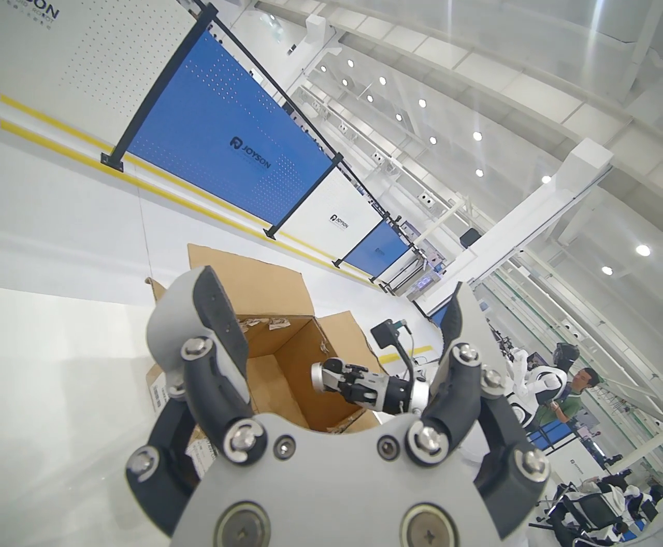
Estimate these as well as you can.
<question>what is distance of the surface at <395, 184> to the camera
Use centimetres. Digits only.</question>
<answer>843</answer>
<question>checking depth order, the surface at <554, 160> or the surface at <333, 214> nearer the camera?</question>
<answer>surface at <333, 214></answer>
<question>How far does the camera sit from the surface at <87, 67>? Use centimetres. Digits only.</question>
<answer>121</answer>
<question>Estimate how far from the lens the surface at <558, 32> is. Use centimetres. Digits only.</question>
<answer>490</answer>
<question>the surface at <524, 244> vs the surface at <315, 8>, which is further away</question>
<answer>surface at <315, 8></answer>
